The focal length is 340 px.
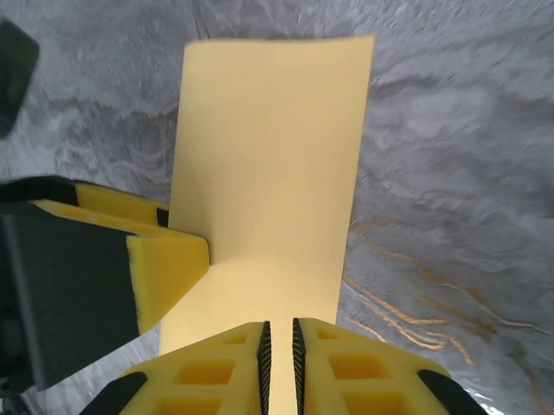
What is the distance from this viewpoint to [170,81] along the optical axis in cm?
19.9

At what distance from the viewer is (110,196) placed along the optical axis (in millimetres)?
166

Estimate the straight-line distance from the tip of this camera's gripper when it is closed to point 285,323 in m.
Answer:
0.05

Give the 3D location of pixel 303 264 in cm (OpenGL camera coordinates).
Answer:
(1.0, -2.3, -13.6)

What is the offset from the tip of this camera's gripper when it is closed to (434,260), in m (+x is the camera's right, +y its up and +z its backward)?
(0.047, 0.019, -0.011)

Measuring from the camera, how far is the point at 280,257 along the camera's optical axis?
141 mm

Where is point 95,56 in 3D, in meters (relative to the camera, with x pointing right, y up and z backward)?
(-0.146, 0.121, -0.268)

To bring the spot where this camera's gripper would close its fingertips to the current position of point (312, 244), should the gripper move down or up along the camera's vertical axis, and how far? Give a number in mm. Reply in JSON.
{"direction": "up", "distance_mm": 21}

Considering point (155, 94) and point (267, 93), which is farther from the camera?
point (155, 94)

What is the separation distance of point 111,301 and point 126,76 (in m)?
0.18

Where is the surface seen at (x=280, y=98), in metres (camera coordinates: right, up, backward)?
(0.001, 0.046, -0.141)

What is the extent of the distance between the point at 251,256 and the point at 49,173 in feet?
1.00

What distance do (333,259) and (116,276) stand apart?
7.6cm

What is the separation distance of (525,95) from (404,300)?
69mm

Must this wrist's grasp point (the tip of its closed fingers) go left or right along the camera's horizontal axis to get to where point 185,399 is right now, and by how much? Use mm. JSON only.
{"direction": "left", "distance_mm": 17}

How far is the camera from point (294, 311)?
0.14 meters

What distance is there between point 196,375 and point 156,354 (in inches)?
6.42

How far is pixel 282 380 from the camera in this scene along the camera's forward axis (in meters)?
0.14

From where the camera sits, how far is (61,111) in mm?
319

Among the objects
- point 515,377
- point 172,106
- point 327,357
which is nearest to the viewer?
point 327,357

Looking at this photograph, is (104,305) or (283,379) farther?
(283,379)

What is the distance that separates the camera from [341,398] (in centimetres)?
5.5

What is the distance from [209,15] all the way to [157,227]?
11.6 cm

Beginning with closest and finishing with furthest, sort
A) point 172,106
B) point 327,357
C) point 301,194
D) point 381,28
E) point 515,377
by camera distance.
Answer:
1. point 327,357
2. point 515,377
3. point 381,28
4. point 301,194
5. point 172,106

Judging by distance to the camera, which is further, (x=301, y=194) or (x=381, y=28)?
(x=301, y=194)

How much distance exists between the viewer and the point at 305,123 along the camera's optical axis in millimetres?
135

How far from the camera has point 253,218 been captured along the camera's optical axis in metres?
0.15
